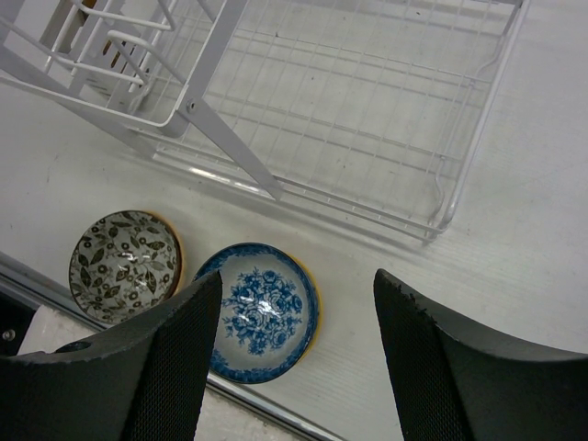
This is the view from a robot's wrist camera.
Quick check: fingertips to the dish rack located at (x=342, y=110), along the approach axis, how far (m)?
around 0.292 m
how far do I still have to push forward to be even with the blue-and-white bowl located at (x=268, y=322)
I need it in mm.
around 73 mm
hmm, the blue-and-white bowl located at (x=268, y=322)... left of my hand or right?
left
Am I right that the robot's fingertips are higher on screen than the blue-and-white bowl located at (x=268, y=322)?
yes
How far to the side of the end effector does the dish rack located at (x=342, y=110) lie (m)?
right: 0.049 m
